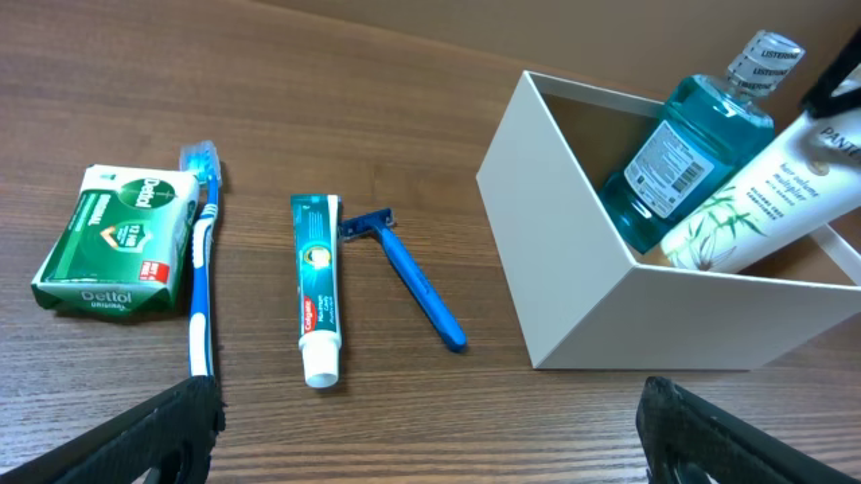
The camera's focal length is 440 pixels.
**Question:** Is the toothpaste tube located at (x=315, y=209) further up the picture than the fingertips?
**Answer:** Yes.

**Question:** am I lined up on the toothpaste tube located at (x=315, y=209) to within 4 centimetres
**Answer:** no

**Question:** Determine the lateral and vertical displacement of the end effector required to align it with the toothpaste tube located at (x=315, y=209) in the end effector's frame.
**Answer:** 7.7 centimetres left, 3.5 centimetres down.

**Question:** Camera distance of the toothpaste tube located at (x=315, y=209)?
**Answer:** 28.9 centimetres.

